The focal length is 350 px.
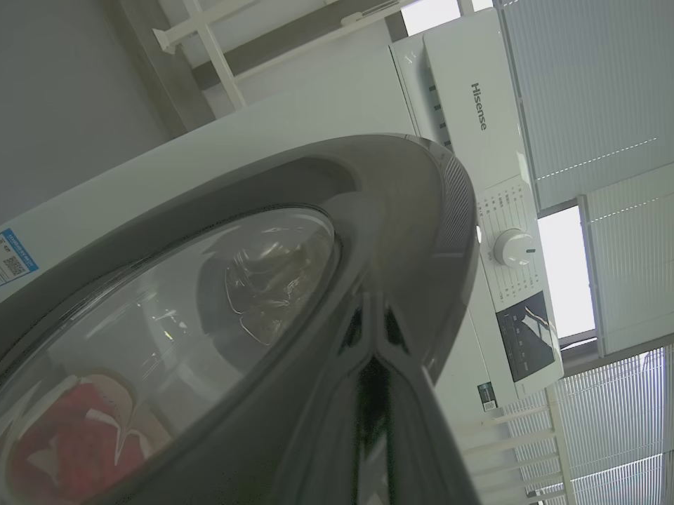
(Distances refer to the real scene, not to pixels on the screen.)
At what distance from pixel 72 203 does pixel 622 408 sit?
222.4 cm

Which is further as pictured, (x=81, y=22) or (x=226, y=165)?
(x=81, y=22)

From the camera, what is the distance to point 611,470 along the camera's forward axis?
5.501 feet

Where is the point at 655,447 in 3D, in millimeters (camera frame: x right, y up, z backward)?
(1660, -1029, -1582)

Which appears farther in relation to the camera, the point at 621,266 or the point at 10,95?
the point at 621,266

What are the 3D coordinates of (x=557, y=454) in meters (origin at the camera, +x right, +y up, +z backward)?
(1.118, -1.035, -1.628)

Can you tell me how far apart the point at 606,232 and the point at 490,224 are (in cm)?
123.6

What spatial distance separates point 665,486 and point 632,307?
3.976 ft

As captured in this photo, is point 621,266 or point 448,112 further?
point 621,266

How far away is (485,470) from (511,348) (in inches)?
65.81

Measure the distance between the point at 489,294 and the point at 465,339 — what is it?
0.264 ft

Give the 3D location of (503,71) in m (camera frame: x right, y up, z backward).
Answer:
(0.190, 0.208, -0.364)

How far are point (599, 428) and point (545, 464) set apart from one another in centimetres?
33.0

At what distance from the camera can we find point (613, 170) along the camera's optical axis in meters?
1.176

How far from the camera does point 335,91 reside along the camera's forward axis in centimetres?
38.5

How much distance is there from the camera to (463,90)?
37.3 cm

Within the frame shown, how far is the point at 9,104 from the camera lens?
0.688m

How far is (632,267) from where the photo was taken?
1310mm

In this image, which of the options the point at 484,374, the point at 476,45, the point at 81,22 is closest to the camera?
the point at 476,45

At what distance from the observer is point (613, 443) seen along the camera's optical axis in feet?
5.300

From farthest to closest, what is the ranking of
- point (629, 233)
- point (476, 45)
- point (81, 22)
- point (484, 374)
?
point (629, 233) → point (81, 22) → point (484, 374) → point (476, 45)

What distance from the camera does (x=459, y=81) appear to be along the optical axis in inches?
14.54

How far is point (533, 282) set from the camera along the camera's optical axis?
47.3cm
